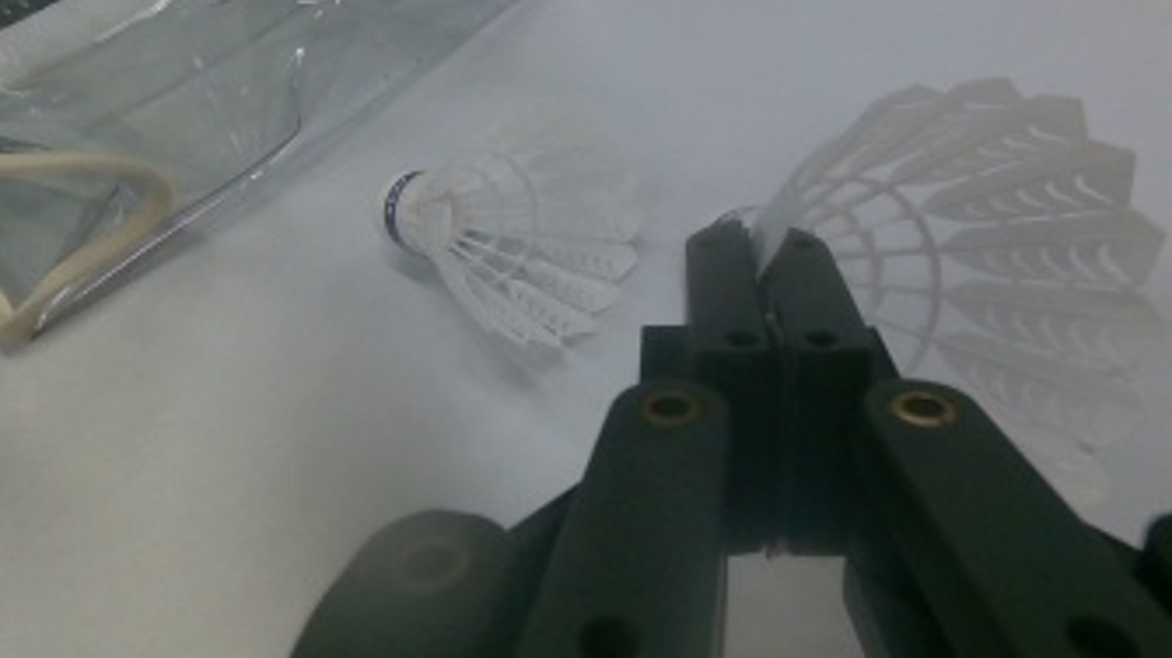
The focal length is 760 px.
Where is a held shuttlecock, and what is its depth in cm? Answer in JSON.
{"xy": [970, 253], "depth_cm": 14.1}
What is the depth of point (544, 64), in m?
0.30
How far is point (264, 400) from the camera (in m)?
0.21
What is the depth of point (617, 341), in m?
0.20
